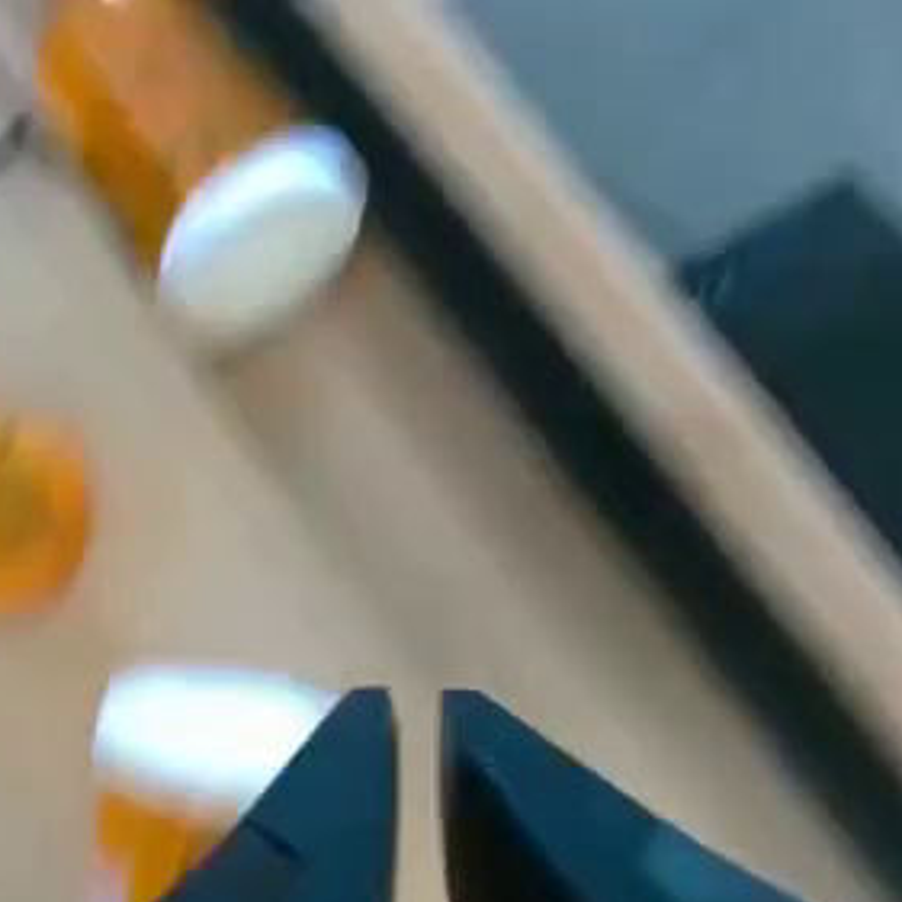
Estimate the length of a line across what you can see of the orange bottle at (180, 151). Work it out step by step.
Real size ≈ 4.7 cm
Endpoints: (107, 200), (276, 90)
Size in the image = √((276 − 107)² + (200 − 90)²) = 202 px
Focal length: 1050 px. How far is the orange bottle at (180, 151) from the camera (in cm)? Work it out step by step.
Depth = focal length × real size / size in the image = 1050 × 4.7 / 202 = 24.4 cm
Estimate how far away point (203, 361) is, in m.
0.247
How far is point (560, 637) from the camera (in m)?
0.231
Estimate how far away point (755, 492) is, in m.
0.217
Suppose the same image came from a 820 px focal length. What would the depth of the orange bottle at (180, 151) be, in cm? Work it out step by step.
Depth = focal length × real size / size in the image = 820 × 4.7 / 202 = 19.1 cm
